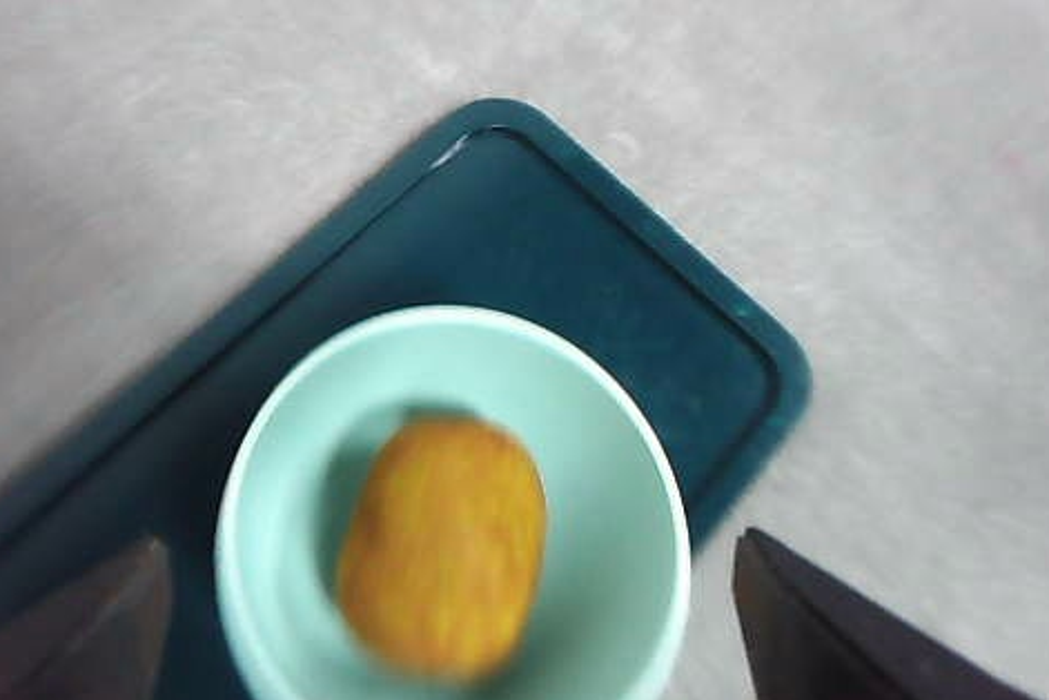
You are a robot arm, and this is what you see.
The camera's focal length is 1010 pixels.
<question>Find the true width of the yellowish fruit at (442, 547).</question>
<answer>2.1 in</answer>
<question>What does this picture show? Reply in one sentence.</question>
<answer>A pale mint-green bowl holding a yellow-orange rounded object sits over a dark teal board, with two dark gripper jaws on either side.</answer>
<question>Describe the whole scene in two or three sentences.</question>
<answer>A dark teal rectangular board with rounded corners and a groove near its edge lies on a light grey, soft-looking surface. Over it is a pale mint-green bowl with a blurry yellow-orange rounded object inside. The dark tips of a gripper reach in from the lower left and lower right.</answer>
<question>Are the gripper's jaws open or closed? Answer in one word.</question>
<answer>Open</answer>
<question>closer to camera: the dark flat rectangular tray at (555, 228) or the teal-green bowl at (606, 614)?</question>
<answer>The teal-green bowl</answer>
